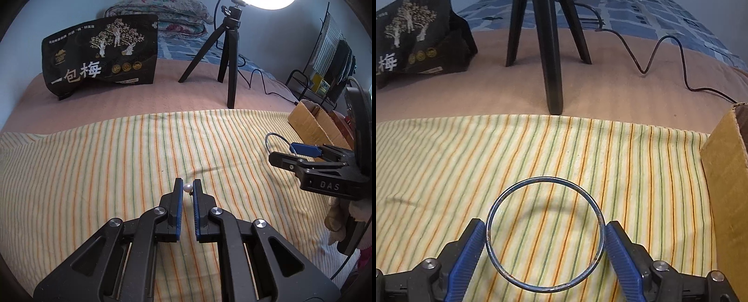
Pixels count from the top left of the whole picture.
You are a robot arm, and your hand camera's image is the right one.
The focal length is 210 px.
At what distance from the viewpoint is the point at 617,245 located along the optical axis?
0.09 metres

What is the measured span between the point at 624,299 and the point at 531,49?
1.098 feet

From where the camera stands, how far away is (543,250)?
123 millimetres

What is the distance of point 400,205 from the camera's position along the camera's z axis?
138 millimetres

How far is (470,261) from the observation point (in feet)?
0.25

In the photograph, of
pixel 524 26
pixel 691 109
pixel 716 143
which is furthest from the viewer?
pixel 524 26

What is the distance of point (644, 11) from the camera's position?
0.57m

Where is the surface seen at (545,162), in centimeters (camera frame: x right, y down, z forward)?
(-1.3, 0.9, 16.6)

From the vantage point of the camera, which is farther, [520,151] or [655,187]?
[520,151]

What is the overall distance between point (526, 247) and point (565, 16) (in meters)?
0.25

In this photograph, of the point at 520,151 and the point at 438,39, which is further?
the point at 438,39

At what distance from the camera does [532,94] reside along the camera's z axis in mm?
232

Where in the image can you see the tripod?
(541, 12)

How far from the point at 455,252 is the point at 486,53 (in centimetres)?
32.5

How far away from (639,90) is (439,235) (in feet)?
0.81

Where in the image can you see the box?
[728, 174]

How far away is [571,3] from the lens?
202 mm

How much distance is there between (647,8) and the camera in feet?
2.07

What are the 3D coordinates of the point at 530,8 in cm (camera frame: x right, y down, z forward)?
(-8.2, -43.3, 53.3)
